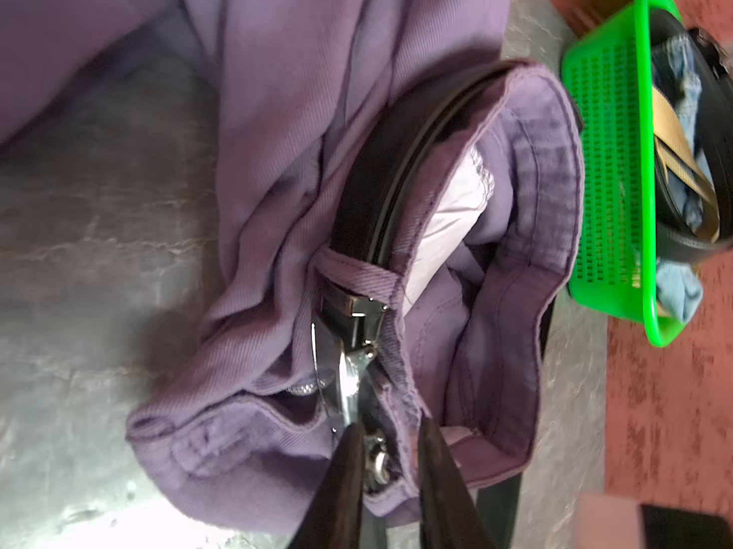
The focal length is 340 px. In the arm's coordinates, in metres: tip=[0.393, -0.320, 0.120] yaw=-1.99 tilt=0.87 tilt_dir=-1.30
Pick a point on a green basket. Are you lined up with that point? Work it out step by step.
Green basket: pixel (606, 66)
Where the gripper would land if it went straight down: (288, 378)
Error right in the image ~ 0.356 m
Error up in the image ~ 0.250 m
Image right, in the arm's axes = (cos(yaw), sin(yaw)) = (cos(-1.99), sin(-1.99)) = (-0.407, -0.913)
Image up, in the arm's axes = (-sin(yaw), cos(yaw)) = (0.913, -0.407)
Move = error right * image right + error up * image up = 0.356 * (-0.407, -0.913) + 0.250 * (0.913, -0.407) = (0.083, -0.427) m
Goal = tip + move = (0.393, -0.320) + (0.083, -0.427) = (0.476, -0.747) m
Distance to move = sqrt(0.083**2 + (-0.427)**2) = 0.435 m
Lined up (within 0.02 m)? 0.435 >= 0.02, so no
